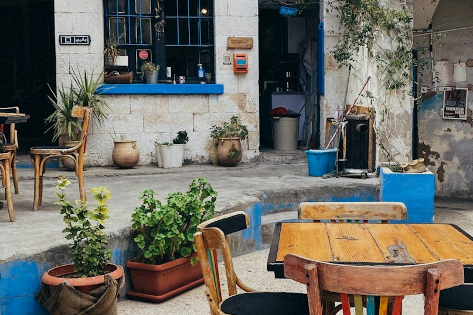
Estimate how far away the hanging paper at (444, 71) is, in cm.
906.2
